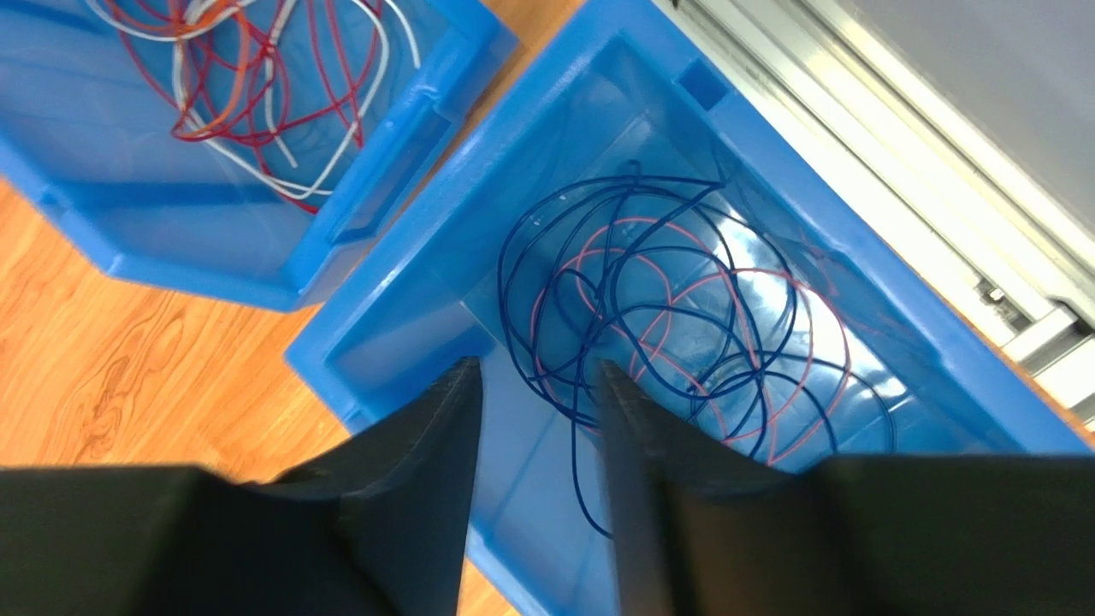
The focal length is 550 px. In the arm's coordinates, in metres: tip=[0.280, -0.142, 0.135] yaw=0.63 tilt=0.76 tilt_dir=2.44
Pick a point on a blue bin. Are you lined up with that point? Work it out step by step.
Blue bin: pixel (173, 219)
Spot straight below the gripper: (597, 305)
Gap right in the image ≈ -0.159 m
Gap up in the image ≈ 0.043 m
Image right, in the arm's axes = (cos(yaw), sin(yaw)) = (cos(0.63), sin(0.63)) = (0.808, 0.589)
Image up, in the arm's axes = (-sin(yaw), cos(yaw)) = (-0.589, 0.808)
Move = gap right · image right + gap up · image up = -0.159 · (0.808, 0.589) + 0.043 · (-0.589, 0.808) = (-0.154, -0.059) m
New position = tip + move = (0.280, -0.142) + (-0.154, -0.059) = (0.126, -0.201) m
Length of the move = √((-0.154)² + (-0.059)²) = 0.165 m
Lined up (within 0.02 m)? 0.165 ≥ 0.02, so no
